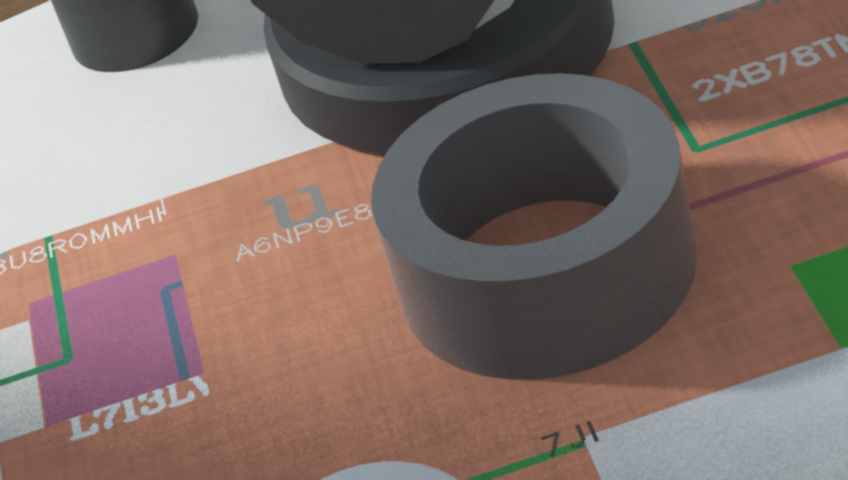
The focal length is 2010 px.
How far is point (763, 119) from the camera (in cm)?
77.5
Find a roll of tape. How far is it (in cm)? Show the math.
Position in the image: (560, 279)
Endpoints: (388, 264), (686, 189)
Span in pixels = sqrt((686 - 388)**2 + (264 - 189)**2) = 307 px
Physical span ~ 10.7 cm
Depth = focal length * physical span / span in pixels = 2010 * 10.7 / 307 = 70.1 cm
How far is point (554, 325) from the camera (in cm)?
68.1
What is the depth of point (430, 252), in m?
0.686
